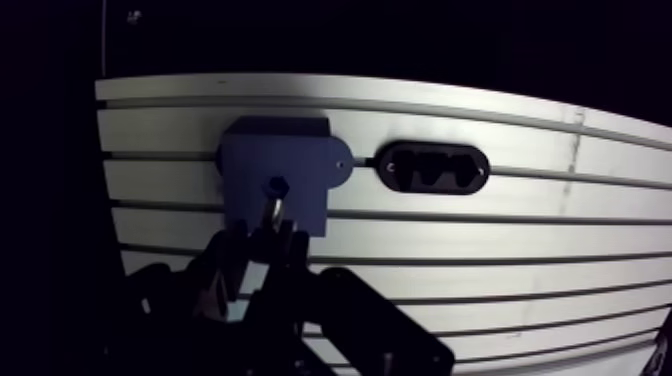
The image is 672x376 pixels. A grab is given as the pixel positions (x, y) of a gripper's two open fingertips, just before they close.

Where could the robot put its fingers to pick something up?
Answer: [[430, 200], [438, 139]]

